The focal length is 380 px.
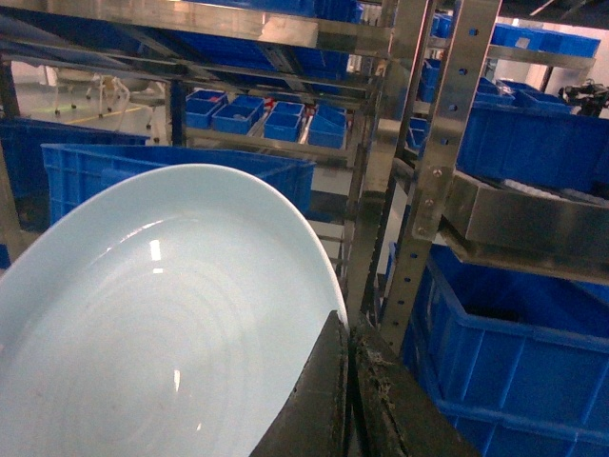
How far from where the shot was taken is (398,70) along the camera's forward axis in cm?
54.4

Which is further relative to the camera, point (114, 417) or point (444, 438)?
point (114, 417)

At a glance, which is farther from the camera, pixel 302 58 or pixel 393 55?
pixel 302 58

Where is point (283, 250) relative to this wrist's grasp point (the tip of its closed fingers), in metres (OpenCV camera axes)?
(-0.018, -0.018, 0.033)

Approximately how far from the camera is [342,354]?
8.0 cm

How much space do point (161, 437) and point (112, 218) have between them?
91mm

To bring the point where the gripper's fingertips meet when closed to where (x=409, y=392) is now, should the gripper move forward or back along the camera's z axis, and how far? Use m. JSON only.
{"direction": "back", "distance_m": 0.031}

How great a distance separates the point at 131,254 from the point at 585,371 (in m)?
0.75

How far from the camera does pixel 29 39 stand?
0.87m

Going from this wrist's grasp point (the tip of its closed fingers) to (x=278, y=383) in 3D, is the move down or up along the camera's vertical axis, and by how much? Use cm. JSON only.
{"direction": "down", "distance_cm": 2.3}

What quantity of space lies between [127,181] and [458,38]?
54.1cm

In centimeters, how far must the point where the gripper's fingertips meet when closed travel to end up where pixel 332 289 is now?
1.0

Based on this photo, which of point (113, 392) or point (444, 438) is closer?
point (444, 438)

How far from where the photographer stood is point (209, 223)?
0.16 meters

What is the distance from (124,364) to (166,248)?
0.05 meters

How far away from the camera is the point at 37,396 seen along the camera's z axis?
146mm

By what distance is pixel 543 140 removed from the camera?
0.96m

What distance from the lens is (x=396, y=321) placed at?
0.76 meters

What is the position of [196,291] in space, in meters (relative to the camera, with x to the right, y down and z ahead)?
(-0.044, 0.021, 0.150)

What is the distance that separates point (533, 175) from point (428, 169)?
1.770ft

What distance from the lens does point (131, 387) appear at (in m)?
0.14

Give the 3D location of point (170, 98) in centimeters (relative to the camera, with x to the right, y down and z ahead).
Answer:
(-48.2, -48.7, 132.7)

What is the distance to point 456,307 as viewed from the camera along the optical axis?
0.68 m

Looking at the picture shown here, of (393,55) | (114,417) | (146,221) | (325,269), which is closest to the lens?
(325,269)

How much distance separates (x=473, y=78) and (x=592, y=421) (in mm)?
614

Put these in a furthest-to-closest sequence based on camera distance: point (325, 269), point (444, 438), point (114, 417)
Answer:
point (114, 417)
point (325, 269)
point (444, 438)

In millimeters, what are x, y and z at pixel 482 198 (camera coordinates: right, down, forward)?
(232, -53, 507)
